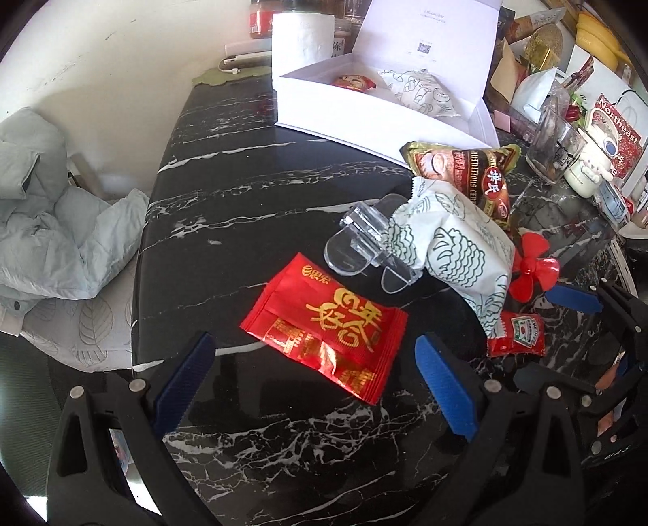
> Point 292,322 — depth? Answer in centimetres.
About 12.1 cm.
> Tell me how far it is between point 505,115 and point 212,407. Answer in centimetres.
About 60.5 cm.
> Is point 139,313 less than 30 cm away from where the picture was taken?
Yes.
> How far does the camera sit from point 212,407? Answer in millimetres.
About 107 mm.
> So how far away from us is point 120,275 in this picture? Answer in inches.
About 16.9 in.
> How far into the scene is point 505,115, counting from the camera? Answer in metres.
About 0.322 m.
